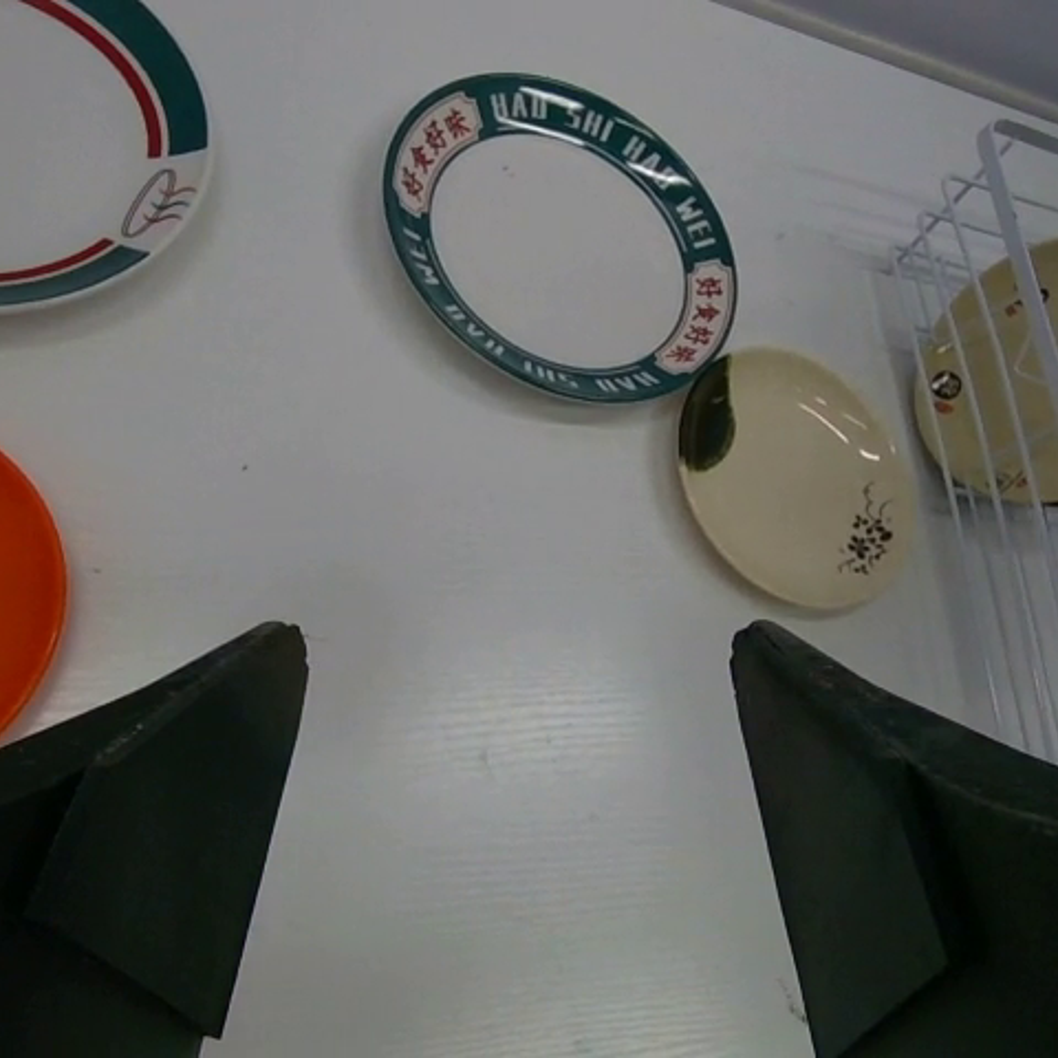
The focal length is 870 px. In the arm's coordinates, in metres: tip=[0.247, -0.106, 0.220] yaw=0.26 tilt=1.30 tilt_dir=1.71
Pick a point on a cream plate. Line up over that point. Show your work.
Cream plate: at (799, 486)
Spot straight below the gripper: (331, 777)
Gap right in the image: about 0.238 m
Gap up in the image: about 0.164 m
Image right, in the arm's axes = (cos(yaw), sin(yaw)) = (cos(0.26), sin(0.26)) = (0.966, 0.257)
Image up, in the arm's axes = (-sin(yaw), cos(yaw)) = (-0.257, 0.966)
Move = gap right * image right + gap up * image up = 0.238 * (0.966, 0.257) + 0.164 * (-0.257, 0.966) = (0.188, 0.220) m
Goal = tip + move = (0.247, -0.106) + (0.188, 0.220) = (0.435, 0.114) m
Length of the move = sqrt(0.188^2 + 0.220^2) = 0.289 m
Lined up already (within 0.02 m)? 0.289 >= 0.02, so no
